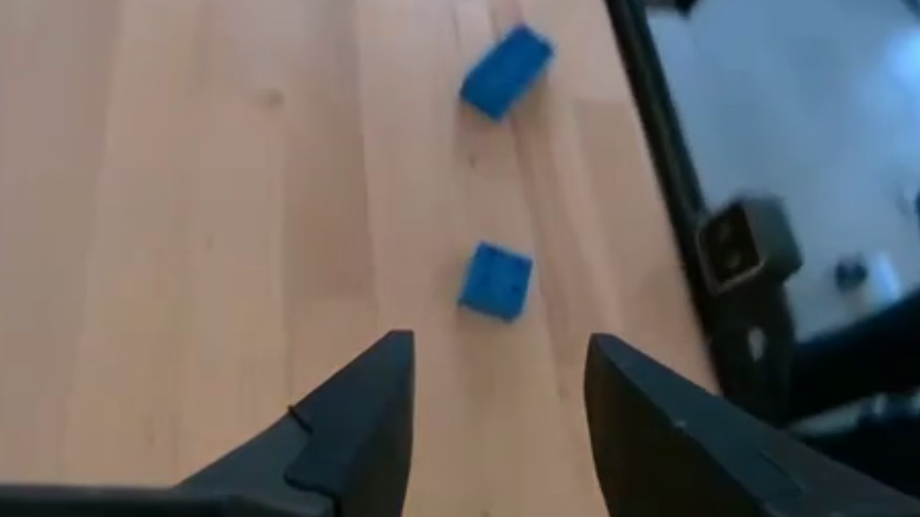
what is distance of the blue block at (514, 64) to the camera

42.7 centimeters

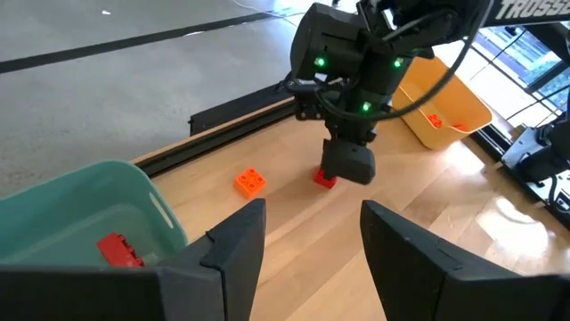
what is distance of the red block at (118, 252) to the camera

29.7 centimeters

